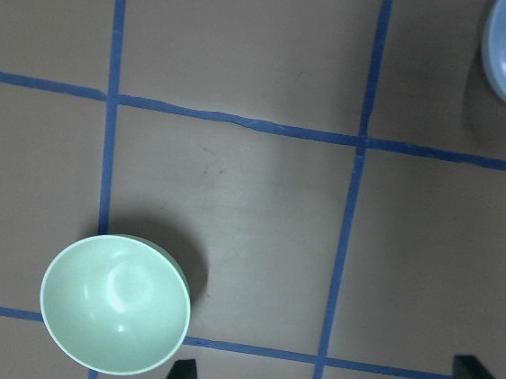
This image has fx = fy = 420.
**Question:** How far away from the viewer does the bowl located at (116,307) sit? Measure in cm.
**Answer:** 43.1 centimeters

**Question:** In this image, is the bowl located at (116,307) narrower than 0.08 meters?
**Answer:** No

